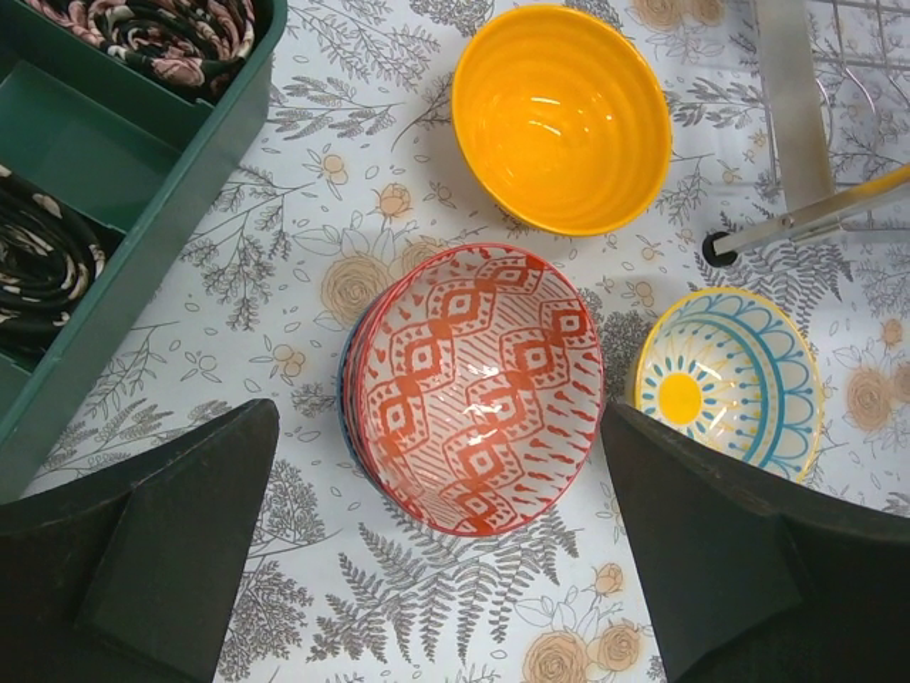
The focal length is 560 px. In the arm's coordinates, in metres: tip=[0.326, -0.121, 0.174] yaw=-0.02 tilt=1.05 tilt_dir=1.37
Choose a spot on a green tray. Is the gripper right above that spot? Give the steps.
Green tray: pixel (137, 157)
Going straight down, the gripper lands at: (377, 419)
Error right in the picture ≈ -0.114 m
Error up in the picture ≈ 0.130 m
Picture right, in the arm's axes = (cos(yaw), sin(yaw)) = (cos(-0.02), sin(-0.02)) = (1.000, -0.020)
Picture up, in the arm's axes = (-sin(yaw), cos(yaw)) = (0.020, 1.000)
Move = error right × picture right + error up × picture up = -0.114 × (1.000, -0.020) + 0.130 × (0.020, 1.000) = (-0.111, 0.132) m
Target = tip + move = (0.326, -0.121) + (-0.111, 0.132) = (0.215, 0.011) m
Distance to move = √((-0.111)² + 0.132²) = 0.172 m
Lined up (within 0.02 m)? 0.172 ≥ 0.02, so no
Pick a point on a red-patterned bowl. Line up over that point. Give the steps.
Red-patterned bowl: pixel (478, 376)
Going straight down, the gripper lands at: (377, 419)
Error right in the picture ≈ 0.053 m
Error up in the picture ≈ 0.021 m
Picture right, in the arm's axes = (cos(yaw), sin(yaw)) = (cos(-0.02), sin(-0.02)) = (1.000, -0.020)
Picture up, in the arm's axes = (-sin(yaw), cos(yaw)) = (0.020, 1.000)
Move = error right × picture right + error up × picture up = 0.053 × (1.000, -0.020) + 0.021 × (0.020, 1.000) = (0.053, 0.020) m
Target = tip + move = (0.326, -0.121) + (0.053, 0.020) = (0.379, -0.101) m
Distance to move = √(0.053² + 0.020²) = 0.057 m
Lined up to begin with (within 0.02 m)? 0.057 ≥ 0.02, so no
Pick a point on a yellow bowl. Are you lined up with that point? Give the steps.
Yellow bowl: pixel (560, 117)
Going straight down, the gripper lands at: (377, 419)
Error right in the picture ≈ 0.110 m
Error up in the picture ≈ 0.176 m
Picture right, in the arm's axes = (cos(yaw), sin(yaw)) = (cos(-0.02), sin(-0.02)) = (1.000, -0.020)
Picture up, in the arm's axes = (-sin(yaw), cos(yaw)) = (0.020, 1.000)
Move = error right × picture right + error up × picture up = 0.110 × (1.000, -0.020) + 0.176 × (0.020, 1.000) = (0.114, 0.174) m
Target = tip + move = (0.326, -0.121) + (0.114, 0.174) = (0.440, 0.053) m
Distance to move = √(0.114² + 0.174²) = 0.208 m
Lined up (within 0.02 m)? 0.208 ≥ 0.02, so no
